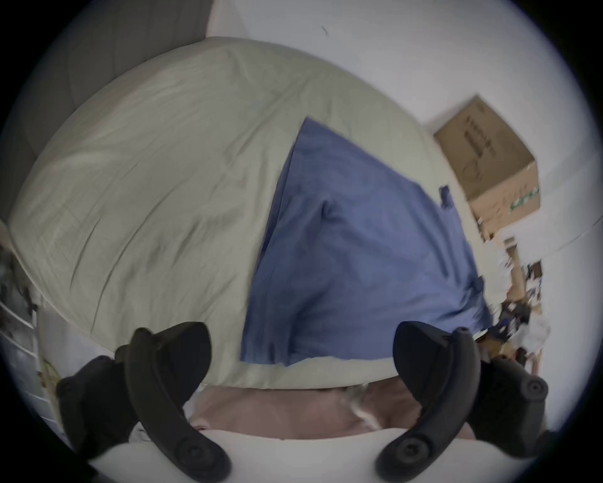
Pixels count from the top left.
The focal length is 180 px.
How distant is pixel x=278, y=313 from pixel x=317, y=281 (cm)? No need to be exact. Number only. -> 5
Distance from camera to pixel x=317, y=281: does it exceed 27 centimeters? Return a boolean. -> False
Tell me whether pixel x=393, y=166 is closer to the camera than pixel x=177, y=128. Return a boolean. -> False
Find the depth of pixel x=356, y=196. I need it in cm. No need to be exact. Number only. -> 24
Which one is more distant from the lens: pixel x=278, y=313 or pixel x=393, y=131? -> pixel x=393, y=131
Report the depth value at pixel x=220, y=258. I need it in cm. No need to be exact. Number only. -> 15
What distance is there between pixel x=177, y=128 and pixel x=356, y=196 (cm)? No need to be exact. Number only. -> 27
